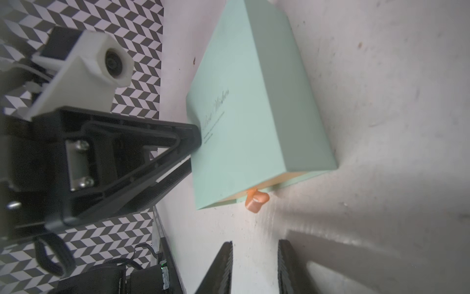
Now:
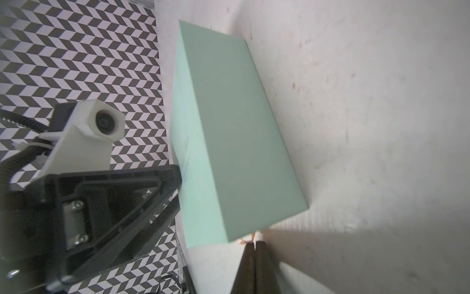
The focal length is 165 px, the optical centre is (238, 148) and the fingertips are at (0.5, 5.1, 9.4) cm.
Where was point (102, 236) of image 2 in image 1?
[111, 183]
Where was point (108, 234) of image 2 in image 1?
[119, 183]
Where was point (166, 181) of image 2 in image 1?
[185, 140]
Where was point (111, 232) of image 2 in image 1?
[122, 181]
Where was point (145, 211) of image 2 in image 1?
[160, 167]
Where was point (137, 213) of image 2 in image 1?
[151, 167]
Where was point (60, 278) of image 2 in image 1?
[62, 219]
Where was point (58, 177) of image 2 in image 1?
[62, 110]
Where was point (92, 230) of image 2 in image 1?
[98, 175]
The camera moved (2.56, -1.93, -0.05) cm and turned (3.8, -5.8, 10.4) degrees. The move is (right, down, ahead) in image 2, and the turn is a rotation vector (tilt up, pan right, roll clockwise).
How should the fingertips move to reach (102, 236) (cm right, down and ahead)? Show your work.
In image 1: (111, 183)
Lens distortion: small
Without the rotation = (111, 183) rotated by (-3.8, 5.8, -10.4) degrees = (142, 212)
Parallax in x = 142 - 102 = 40 px
Pixels from centre = 142 - 238 = -96 px
Depth = (focal length * move right - pixels from centre * move ahead) / parallax = (165 * 2.56 - (-96) * (-0.05)) / 40 = (422.4 - 4.8) / 40 = 417.6 / 40 = 10.4 cm
Right of the camera ≈ -8.6 cm
Down from the camera ≈ 5.1 cm
From the fingertips = (right, down, depth) - fingertips = (-8.6, 5.1, 10.4) - (0.5, 5.1, 9.4) = (-9.1, 0.0, 1.0) cm
Between the fingers? no
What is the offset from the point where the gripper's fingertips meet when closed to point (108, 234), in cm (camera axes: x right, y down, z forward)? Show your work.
In image 1: (119, 183)
Lens distortion: small
Without the rotation = (119, 183) rotated by (-3.8, 5.8, -10.4) degrees = (149, 211)
Parallax in x = 149 - 108 = 41 px
Pixels from centre = 149 - 238 = -89 px
Depth = (focal length * move right - pixels from centre * move ahead) / parallax = (165 * 2.56 - (-89) * (-0.05)) / 41 = (422.4 - 4.45) / 41 = 417.95 / 41 = 10.2 cm
Right of the camera ≈ -8.1 cm
Down from the camera ≈ 5.0 cm
From the fingertips = (right, down, depth) - fingertips = (-8.1, 5.0, 10.2) - (0.5, 5.1, 9.4) = (-8.6, -0.1, 0.8) cm
Between the fingers? no
